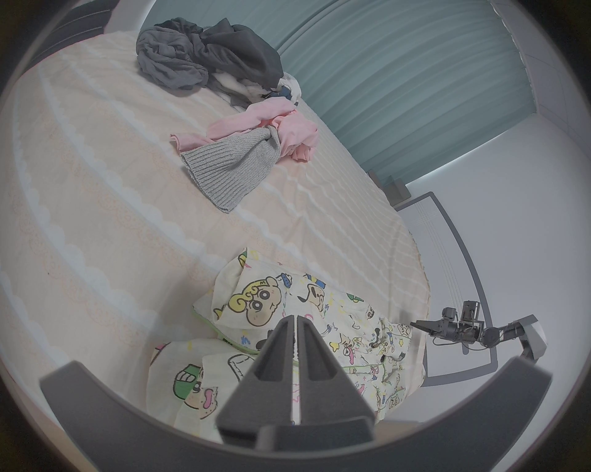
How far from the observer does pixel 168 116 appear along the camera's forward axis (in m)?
0.16

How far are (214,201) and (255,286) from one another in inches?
4.34

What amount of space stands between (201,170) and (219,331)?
0.17m

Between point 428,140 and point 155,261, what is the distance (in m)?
1.95

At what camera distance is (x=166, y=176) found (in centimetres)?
14.2

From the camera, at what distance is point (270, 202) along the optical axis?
0.25m

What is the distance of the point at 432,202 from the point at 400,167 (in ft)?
1.68

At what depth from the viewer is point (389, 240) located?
29.01 inches

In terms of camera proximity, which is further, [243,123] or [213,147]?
[243,123]

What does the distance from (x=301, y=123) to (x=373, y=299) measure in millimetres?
453

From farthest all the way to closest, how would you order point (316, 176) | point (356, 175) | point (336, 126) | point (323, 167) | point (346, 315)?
point (336, 126) > point (356, 175) > point (323, 167) > point (316, 176) > point (346, 315)

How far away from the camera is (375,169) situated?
1494mm

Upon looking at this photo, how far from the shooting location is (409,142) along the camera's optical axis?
46.20 inches

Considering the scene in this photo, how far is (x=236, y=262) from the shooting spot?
15.6cm

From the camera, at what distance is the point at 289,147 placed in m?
0.27

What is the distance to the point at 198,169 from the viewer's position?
0.15m

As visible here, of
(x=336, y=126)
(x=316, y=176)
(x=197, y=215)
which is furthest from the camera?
(x=336, y=126)

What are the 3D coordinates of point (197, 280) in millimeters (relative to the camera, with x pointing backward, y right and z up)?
(-132, -92, -42)

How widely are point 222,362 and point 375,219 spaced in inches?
32.28

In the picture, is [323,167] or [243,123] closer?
[243,123]

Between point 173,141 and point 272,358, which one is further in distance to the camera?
point 173,141

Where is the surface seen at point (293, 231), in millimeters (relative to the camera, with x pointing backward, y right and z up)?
(-257, -2, 7)

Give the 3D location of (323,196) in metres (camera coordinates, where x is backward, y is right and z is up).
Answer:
(-0.395, 0.072, 0.100)
